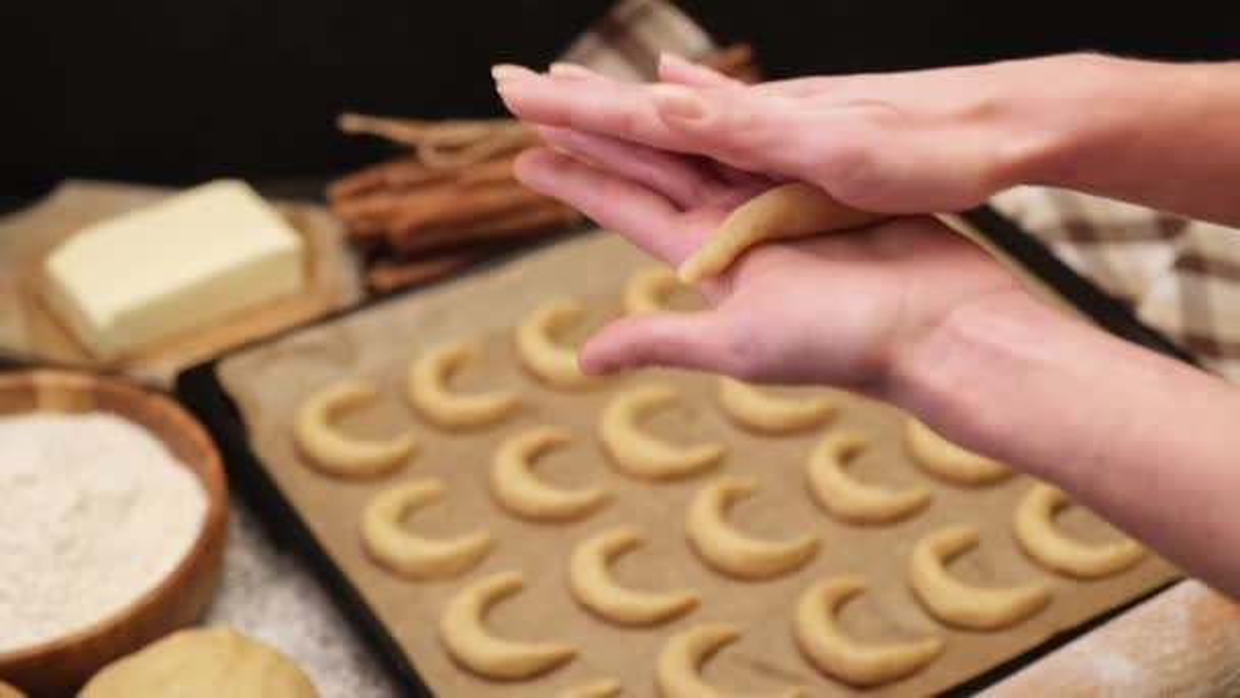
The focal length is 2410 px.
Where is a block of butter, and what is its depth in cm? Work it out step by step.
Location: (172, 268)
Endpoints: (47, 303), (296, 231)
Span in pixels = sqrt((296 - 47)^2 + (303 - 231)^2) = 259 px
Physical span ≈ 10.8 cm
Distance from the camera = focal length * physical span / span in pixels = 2410 * 10.8 / 259 = 100.5 cm
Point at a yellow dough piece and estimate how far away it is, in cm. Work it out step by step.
Location: (771, 225)
Endpoints: (678, 270), (882, 215)
Span in pixels = sqrt((882 - 678)^2 + (270 - 215)^2) = 211 px
Physical span ≈ 6.4 cm
Distance from the camera = focal length * physical span / span in pixels = 2410 * 6.4 / 211 = 73.1 cm
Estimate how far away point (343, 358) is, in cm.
97.6
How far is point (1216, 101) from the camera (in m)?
0.73
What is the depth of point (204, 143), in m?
1.11
